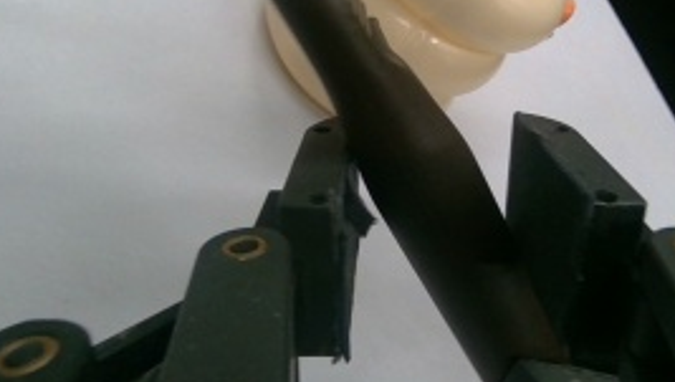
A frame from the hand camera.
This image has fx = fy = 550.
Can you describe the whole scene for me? Two dark gripper jaws reach in from the bottom of the view, with a long, dark brown object running between them. Beyond it is a shiny, rounded cream-colored object with a small orange part, partly cut off by the top edge. The background is a plain, pale surface.
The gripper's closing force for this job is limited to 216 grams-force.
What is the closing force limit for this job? The closing force limit is 216 grams-force.
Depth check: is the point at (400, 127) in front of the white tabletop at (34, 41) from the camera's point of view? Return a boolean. True
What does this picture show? It shows a dark gripper with a long brown object between its jaws, and a glossy cream-colored object behind on a pale surface.
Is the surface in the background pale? Yes, the background surface is pale.
